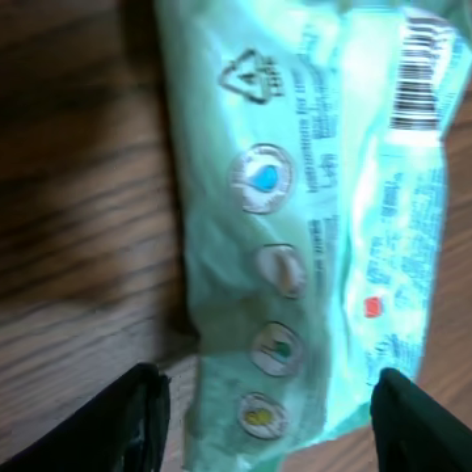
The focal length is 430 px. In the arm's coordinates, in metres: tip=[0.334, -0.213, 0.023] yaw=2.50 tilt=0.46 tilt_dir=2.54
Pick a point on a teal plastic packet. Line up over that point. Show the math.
Teal plastic packet: pixel (317, 84)
Where the gripper would land: (256, 382)
Offset right in the image ≈ 0.017 m
Offset up in the image ≈ 0.063 m
Image right, in the arm's axes = (cos(yaw), sin(yaw)) = (cos(2.50), sin(2.50)) = (-0.801, 0.598)
Image up, in the arm's axes = (-sin(yaw), cos(yaw)) = (-0.598, -0.801)
Move = offset right × image right + offset up × image up = 0.017 × (-0.801, 0.598) + 0.063 × (-0.598, -0.801) = (-0.051, -0.040) m
Goal = tip + move = (0.334, -0.213) + (-0.051, -0.040) = (0.283, -0.253) m
Distance to move = √((-0.051)² + (-0.040)²) = 0.065 m
Lined up before moving (within 0.02 m)? 0.065 ≥ 0.02, so no
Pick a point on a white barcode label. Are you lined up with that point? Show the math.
White barcode label: pixel (413, 110)
Where the gripper would land: (256, 382)
Offset right in the image ≈ 0.043 m
Offset up in the image ≈ 0.056 m
Image right, in the arm's axes = (cos(yaw), sin(yaw)) = (cos(2.50), sin(2.50)) = (-0.801, 0.598)
Image up, in the arm's axes = (-sin(yaw), cos(yaw)) = (-0.598, -0.801)
Move = offset right × image right + offset up × image up = 0.043 × (-0.801, 0.598) + 0.056 × (-0.598, -0.801) = (-0.068, -0.019) m
Goal = tip + move = (0.334, -0.213) + (-0.068, -0.019) = (0.266, -0.232) m
Distance to move = √((-0.068)² + (-0.019)²) = 0.071 m
Lined up (within 0.02 m)? 0.071 ≥ 0.02, so no
